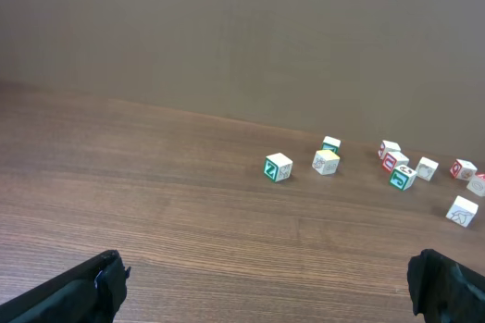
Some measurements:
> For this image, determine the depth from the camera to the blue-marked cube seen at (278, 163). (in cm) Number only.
44.5
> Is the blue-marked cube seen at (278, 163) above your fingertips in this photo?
yes
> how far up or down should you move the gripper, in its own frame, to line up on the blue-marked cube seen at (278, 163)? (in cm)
12.8 down
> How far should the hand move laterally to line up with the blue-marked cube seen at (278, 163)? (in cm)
1.0 right
